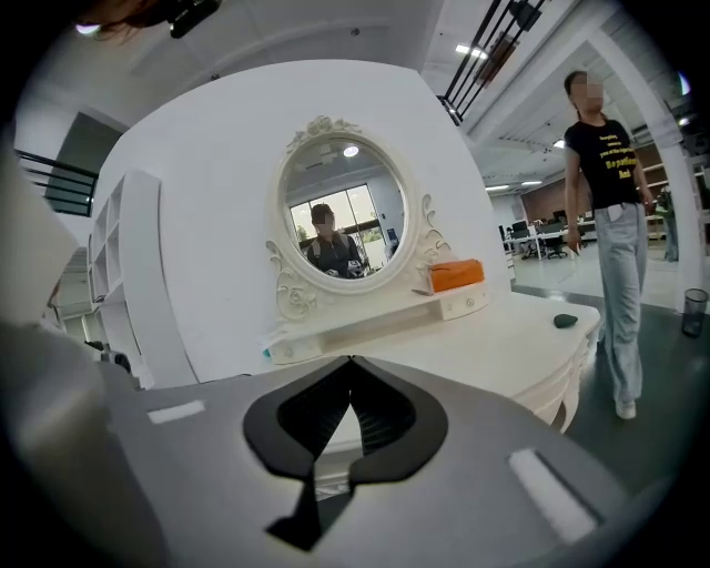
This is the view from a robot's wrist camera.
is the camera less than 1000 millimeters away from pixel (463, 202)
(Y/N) Y
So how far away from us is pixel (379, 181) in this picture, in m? 0.589 meters
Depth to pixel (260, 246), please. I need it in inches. 24.0 inches
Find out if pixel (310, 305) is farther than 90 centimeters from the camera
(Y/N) N
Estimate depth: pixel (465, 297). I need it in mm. 443 millimeters
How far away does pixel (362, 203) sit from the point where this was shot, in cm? 60.4 centimeters
